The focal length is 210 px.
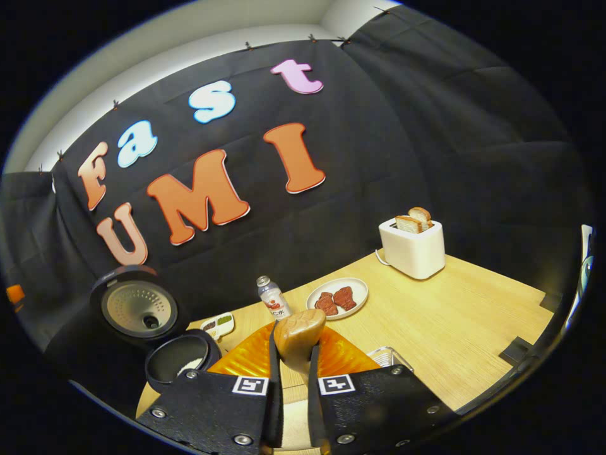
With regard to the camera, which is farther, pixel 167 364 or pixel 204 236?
pixel 204 236

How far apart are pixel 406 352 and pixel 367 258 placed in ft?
1.748

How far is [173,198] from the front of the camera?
652mm

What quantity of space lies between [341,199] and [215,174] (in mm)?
496

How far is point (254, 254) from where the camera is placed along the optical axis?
2.511 ft

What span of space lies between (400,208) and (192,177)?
883mm

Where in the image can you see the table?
(453, 335)

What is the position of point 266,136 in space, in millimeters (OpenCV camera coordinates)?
(-133, -391, 686)

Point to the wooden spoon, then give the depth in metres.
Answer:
(298, 333), 0.098 metres

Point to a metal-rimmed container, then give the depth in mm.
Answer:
(387, 357), 284 mm

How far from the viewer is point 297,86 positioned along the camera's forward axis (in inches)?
25.95

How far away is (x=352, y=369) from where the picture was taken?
0.248 ft

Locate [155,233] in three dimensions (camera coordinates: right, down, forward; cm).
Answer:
(-60.3, 2.4, 66.7)

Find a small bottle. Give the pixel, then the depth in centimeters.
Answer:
[271, 297], 52.6 centimeters

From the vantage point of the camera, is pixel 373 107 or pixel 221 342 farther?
pixel 373 107

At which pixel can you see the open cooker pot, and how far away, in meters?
[177, 366], 0.319 meters

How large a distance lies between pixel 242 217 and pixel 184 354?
1.856 feet

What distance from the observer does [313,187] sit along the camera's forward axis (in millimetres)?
757

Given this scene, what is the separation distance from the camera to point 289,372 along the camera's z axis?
34.3 cm

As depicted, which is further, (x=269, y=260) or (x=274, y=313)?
(x=269, y=260)

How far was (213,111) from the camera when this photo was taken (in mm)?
619

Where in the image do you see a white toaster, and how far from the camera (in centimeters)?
(412,248), 48.6 centimeters

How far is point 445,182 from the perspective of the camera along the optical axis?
0.700 meters
